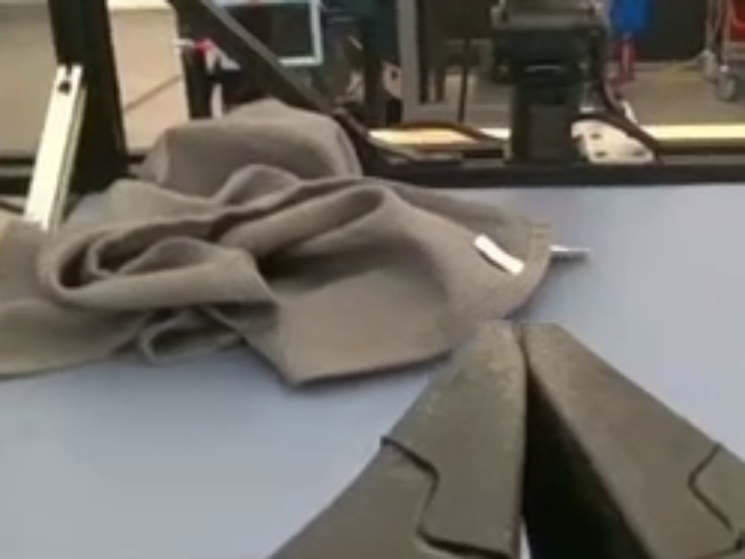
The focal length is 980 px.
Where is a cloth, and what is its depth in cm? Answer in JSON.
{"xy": [258, 249], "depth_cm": 54.5}
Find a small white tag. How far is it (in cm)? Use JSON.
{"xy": [492, 249], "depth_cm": 55.1}
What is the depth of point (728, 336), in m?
0.51
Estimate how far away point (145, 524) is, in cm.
38.0
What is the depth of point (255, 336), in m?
0.50
